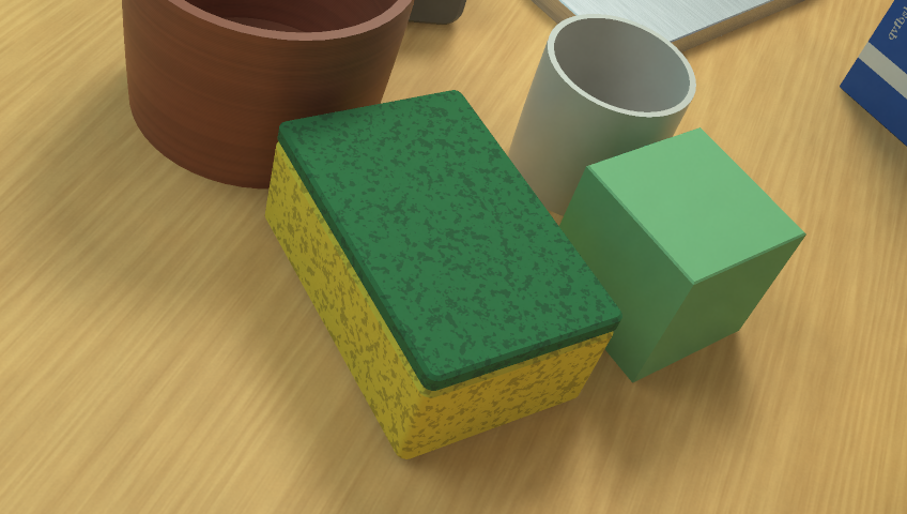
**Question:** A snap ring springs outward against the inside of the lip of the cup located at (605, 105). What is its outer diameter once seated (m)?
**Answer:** 0.044 m

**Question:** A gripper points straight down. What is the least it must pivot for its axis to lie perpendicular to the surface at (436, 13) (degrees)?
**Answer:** 90 degrees

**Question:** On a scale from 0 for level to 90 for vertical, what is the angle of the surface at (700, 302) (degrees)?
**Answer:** 90 degrees

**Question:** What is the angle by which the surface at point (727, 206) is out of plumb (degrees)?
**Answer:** 90 degrees

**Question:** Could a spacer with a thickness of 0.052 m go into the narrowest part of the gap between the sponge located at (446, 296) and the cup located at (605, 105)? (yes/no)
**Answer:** no

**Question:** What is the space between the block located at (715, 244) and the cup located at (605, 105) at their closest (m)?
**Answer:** 0.007 m

